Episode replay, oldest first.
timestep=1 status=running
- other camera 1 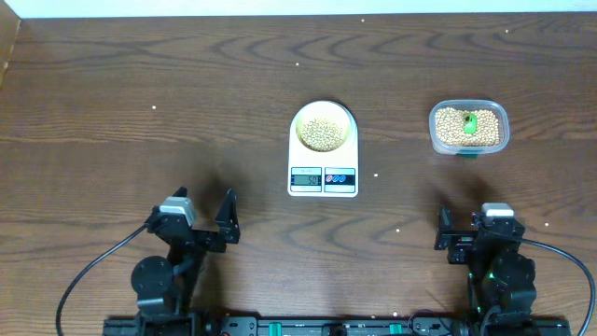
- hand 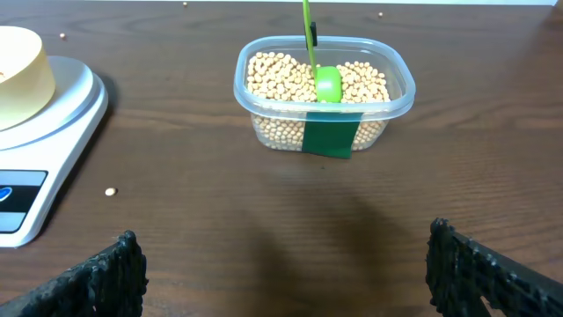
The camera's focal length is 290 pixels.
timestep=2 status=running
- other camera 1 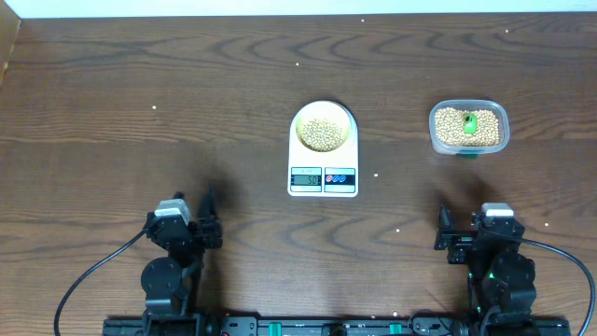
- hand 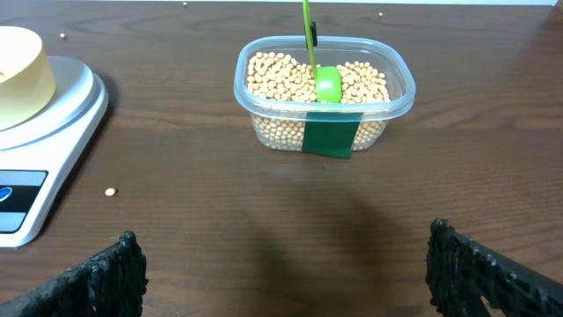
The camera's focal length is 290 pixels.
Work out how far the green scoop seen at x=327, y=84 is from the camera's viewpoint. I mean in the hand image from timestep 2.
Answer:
About 11.0 inches.
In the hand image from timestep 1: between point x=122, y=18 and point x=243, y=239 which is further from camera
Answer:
Point x=122, y=18.
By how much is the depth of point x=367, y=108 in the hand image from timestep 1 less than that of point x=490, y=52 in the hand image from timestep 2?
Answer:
8.1 inches.
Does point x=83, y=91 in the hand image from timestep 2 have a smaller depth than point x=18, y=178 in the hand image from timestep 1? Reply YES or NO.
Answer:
NO.
